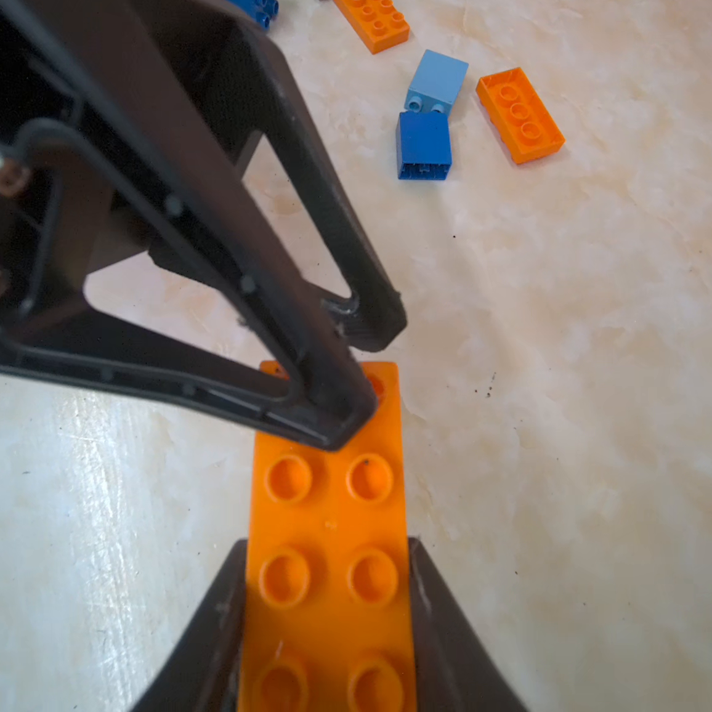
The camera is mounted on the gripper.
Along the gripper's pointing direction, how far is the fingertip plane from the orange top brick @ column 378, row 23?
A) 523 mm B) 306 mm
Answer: B
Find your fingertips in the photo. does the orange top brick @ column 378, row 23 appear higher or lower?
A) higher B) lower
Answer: A
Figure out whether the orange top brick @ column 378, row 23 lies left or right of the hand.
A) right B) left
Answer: A
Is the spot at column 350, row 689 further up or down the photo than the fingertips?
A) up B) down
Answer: B
